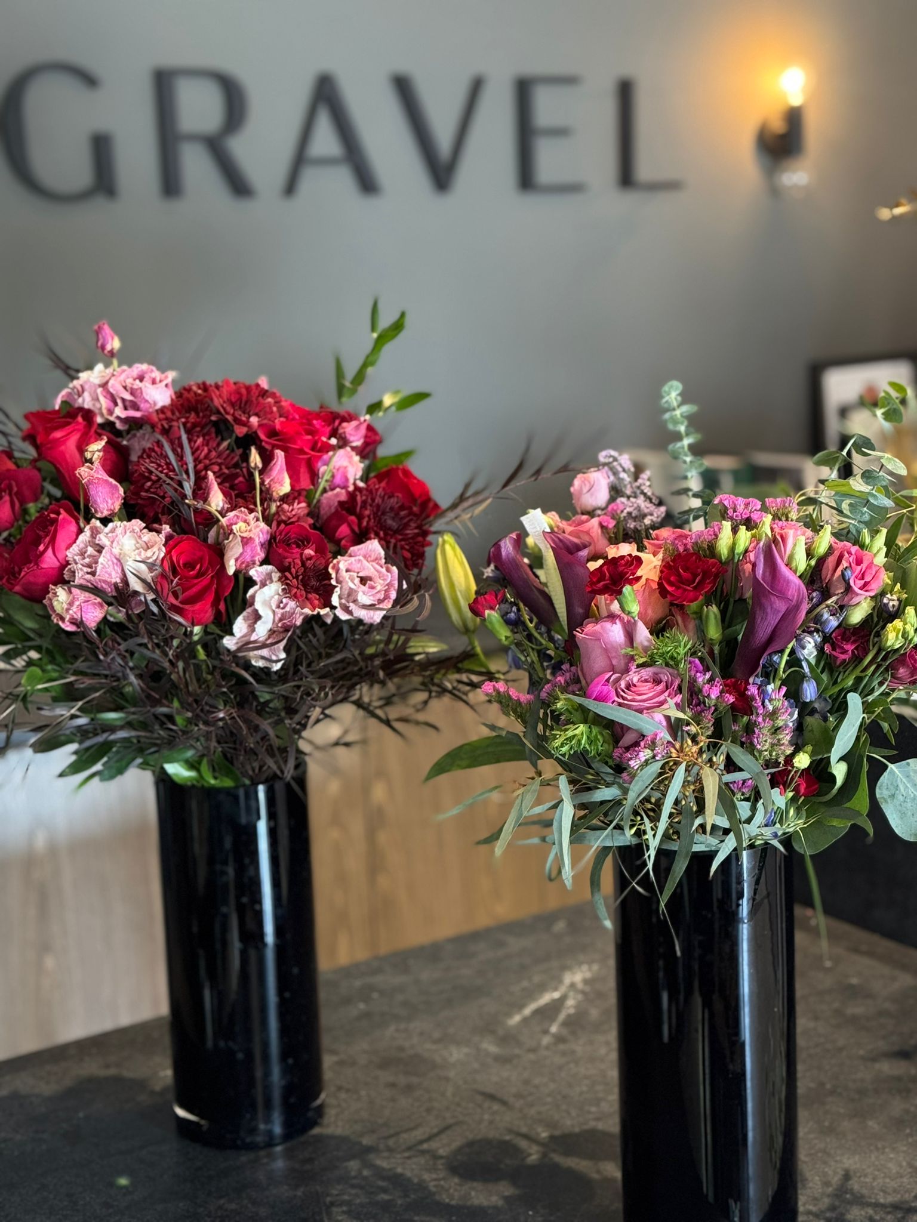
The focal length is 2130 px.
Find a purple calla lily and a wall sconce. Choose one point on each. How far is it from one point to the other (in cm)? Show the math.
Purple calla lily: at (769, 611), depth ≈ 123.7 cm
Wall sconce: at (786, 136), depth ≈ 386.9 cm
Offset across the image ≈ 95.8 cm
Depth offset = 386.9 - 123.7 = 263.2 cm
Distance = sqrt(offset across the image^2 + depth offset^2) = sqrt(95.8^2 + 263.2^2) = 280.1 cm
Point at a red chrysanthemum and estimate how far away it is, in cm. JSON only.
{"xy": [165, 477], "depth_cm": 139.3}
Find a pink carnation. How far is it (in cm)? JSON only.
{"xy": [120, 392], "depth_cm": 147.1}
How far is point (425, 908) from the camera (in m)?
2.83
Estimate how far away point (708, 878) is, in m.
1.34
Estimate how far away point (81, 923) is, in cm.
243.8
